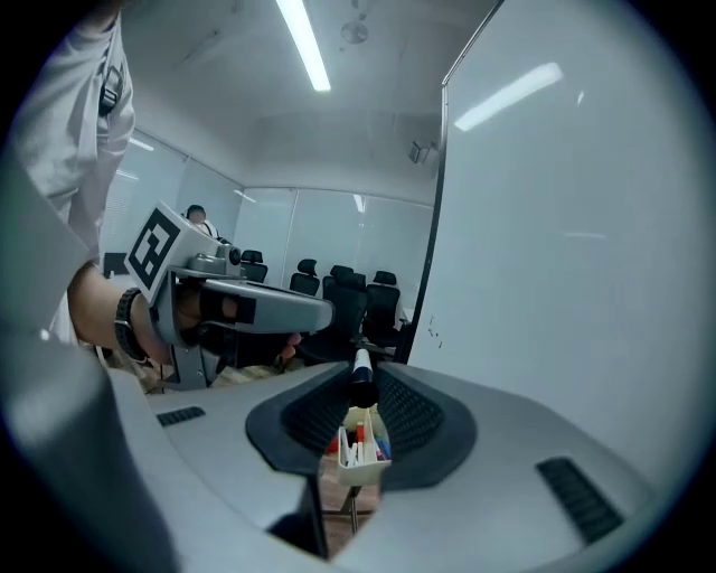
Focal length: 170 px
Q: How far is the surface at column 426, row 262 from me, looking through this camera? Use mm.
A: It's about 272 mm away.
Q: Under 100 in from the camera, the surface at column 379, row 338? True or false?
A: true
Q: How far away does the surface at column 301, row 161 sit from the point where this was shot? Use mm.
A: Somewhere near 2486 mm.
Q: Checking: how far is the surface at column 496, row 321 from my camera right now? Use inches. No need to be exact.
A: Looks like 5 in.
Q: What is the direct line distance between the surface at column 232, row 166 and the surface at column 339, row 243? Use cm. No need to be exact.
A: The distance is about 251 cm.
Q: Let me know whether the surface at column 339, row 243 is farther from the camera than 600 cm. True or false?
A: false
